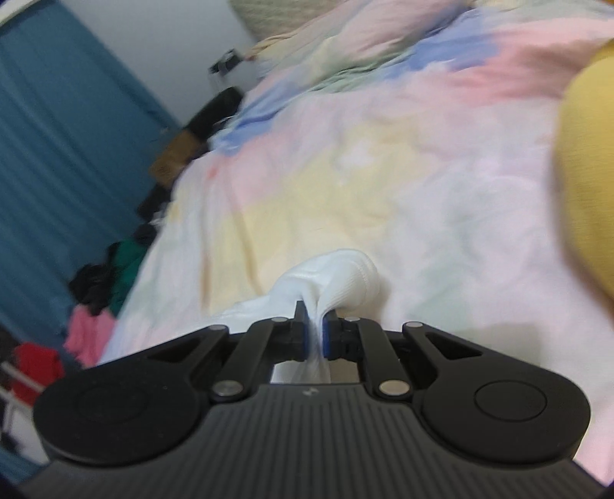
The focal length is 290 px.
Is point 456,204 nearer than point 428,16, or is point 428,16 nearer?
point 456,204

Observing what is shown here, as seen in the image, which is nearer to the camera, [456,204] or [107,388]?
[107,388]

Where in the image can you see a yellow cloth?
[587, 184]

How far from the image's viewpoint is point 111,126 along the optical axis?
1.40m

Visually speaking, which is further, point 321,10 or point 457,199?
point 321,10

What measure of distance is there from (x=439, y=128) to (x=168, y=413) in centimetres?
32.4

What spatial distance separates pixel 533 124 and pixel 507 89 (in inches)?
3.08

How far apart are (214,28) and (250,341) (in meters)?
1.62

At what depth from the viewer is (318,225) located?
302 millimetres

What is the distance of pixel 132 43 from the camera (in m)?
1.23

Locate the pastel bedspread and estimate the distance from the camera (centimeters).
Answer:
(384,173), 28.3 centimeters

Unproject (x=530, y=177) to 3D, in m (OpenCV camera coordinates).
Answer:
(0.177, -0.054, 0.179)

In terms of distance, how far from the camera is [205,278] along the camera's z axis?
35.7 centimetres

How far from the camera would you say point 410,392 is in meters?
0.05

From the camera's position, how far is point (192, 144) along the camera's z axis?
150.6 centimetres

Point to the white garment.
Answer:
(342, 280)

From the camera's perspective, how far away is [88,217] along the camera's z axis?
1278 millimetres

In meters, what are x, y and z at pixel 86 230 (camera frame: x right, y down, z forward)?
(-1.304, -0.082, 1.267)

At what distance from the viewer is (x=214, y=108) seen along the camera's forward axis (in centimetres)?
142.4

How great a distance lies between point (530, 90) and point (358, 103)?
25.1 centimetres
